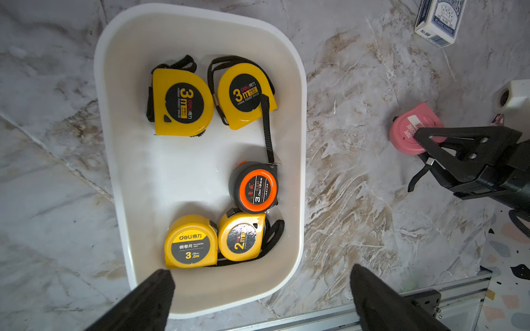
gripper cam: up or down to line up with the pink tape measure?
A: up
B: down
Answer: A: up
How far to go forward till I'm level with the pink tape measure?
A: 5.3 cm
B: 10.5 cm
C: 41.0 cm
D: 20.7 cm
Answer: D: 20.7 cm
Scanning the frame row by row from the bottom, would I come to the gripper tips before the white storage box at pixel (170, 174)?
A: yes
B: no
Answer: A: yes
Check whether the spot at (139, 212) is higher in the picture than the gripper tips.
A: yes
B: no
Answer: A: yes
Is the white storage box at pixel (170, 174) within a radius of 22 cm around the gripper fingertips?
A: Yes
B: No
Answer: A: Yes
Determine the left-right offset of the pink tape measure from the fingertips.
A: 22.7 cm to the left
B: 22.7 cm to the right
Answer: B: 22.7 cm to the right
